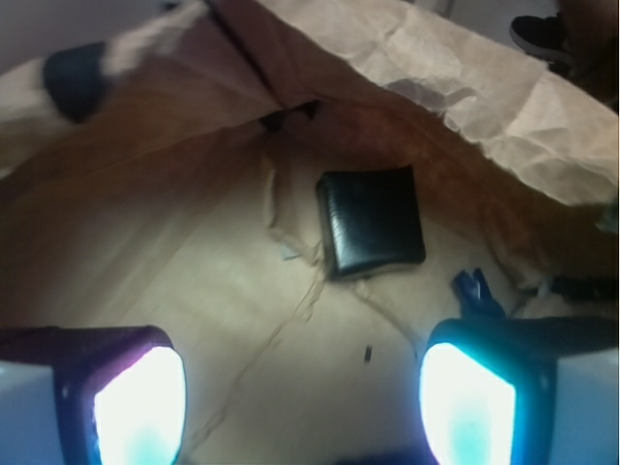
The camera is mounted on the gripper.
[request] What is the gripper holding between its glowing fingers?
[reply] Nothing
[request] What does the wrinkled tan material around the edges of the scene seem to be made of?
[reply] It seems to be made of brown paper.
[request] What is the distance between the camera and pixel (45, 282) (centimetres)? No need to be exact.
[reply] 14 cm
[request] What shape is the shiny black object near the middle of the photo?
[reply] Roughly square, like a box
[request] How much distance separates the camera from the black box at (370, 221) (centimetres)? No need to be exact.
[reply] 14 cm
